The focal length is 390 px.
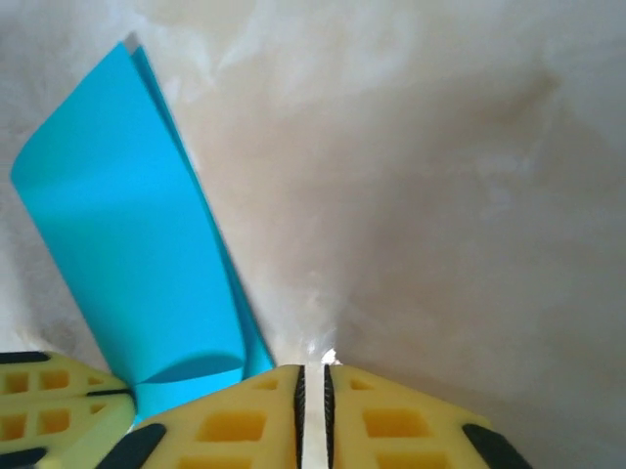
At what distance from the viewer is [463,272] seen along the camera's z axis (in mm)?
76

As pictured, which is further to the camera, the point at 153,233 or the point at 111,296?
the point at 111,296

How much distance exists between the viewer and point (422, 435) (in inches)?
2.67

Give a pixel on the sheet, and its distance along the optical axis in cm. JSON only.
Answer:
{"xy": [127, 244], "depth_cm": 13.8}

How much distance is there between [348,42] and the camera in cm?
7.7

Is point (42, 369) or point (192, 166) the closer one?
point (192, 166)

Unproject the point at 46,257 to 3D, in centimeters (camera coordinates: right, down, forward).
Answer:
(-12.4, 0.9, 17.7)

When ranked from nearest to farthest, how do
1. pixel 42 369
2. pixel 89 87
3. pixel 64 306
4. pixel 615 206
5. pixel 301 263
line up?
pixel 615 206, pixel 301 263, pixel 89 87, pixel 42 369, pixel 64 306

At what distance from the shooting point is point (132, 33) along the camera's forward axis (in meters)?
0.11

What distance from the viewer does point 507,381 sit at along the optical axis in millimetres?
76

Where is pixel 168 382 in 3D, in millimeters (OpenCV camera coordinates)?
(-54, 54, 144)

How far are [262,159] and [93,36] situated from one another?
7.6cm

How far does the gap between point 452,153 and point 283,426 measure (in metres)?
0.06

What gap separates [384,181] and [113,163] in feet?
0.32

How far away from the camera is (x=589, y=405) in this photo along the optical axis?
69 mm

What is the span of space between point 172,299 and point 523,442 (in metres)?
0.11

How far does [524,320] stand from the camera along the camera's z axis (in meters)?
0.07

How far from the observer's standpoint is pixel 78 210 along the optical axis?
0.15m
